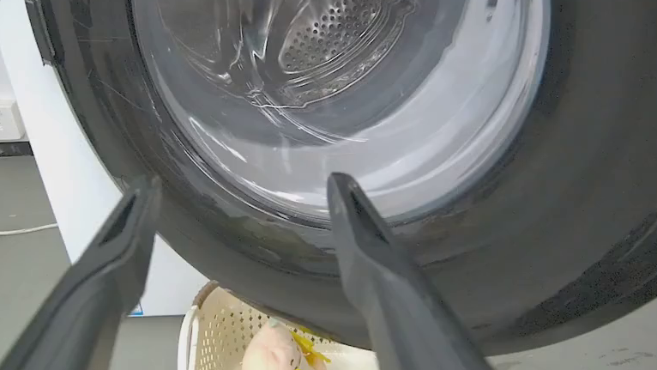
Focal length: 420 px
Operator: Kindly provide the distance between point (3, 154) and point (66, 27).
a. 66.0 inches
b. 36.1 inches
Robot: b. 36.1 inches
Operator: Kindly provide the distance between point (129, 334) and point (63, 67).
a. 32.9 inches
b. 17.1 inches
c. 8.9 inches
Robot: b. 17.1 inches
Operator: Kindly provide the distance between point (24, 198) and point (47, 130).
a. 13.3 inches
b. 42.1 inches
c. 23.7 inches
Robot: c. 23.7 inches
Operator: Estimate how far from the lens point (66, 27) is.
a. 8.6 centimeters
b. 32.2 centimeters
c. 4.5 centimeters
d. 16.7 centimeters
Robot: b. 32.2 centimeters
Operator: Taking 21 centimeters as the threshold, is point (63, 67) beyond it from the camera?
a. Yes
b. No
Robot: a. Yes
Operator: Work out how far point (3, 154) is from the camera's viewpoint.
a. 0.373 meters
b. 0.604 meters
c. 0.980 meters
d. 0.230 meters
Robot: c. 0.980 meters
